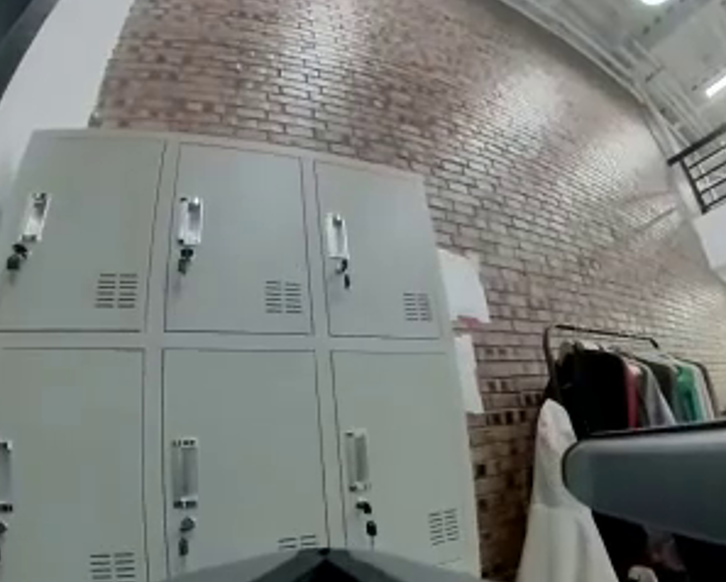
Quick one: depth of pixel (477, 480)?
A. 57.5 cm
B. 16.2 cm
C. 108.4 cm
D. 30.5 cm
Answer:
C
Pixel (455, 201) closer than 70 cm to the lens?
A. Yes
B. No
Answer:
B
Pixel (341, 140) vs pixel (108, 184): how much deeper into the scene is the first?
A. 88.5 cm
B. 52.5 cm
C. 31.2 cm
D. 18.5 cm
Answer:
A
Along the viewing direction, how far away is pixel (370, 375)?
A. 38.8 cm
B. 13.4 cm
C. 22.8 cm
D. 66.1 cm
Answer:
D
How far into the scene is pixel (111, 221), counting from the camera?
A. 184.7 cm
B. 57.4 cm
C. 32.0 cm
D. 102.9 cm
Answer:
B
need distance pixel (455, 201) to pixel (592, 306)
A. 187.4 cm
B. 93.8 cm
Answer:
B
